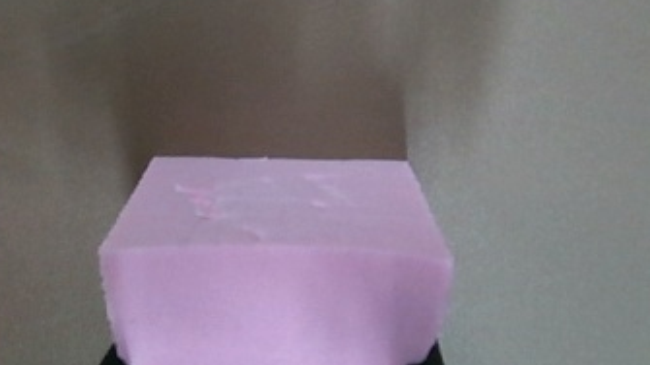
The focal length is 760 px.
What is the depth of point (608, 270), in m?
0.200
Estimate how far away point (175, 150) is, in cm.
18.6
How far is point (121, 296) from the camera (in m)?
0.132
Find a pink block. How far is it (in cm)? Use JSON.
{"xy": [276, 288], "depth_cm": 13.3}
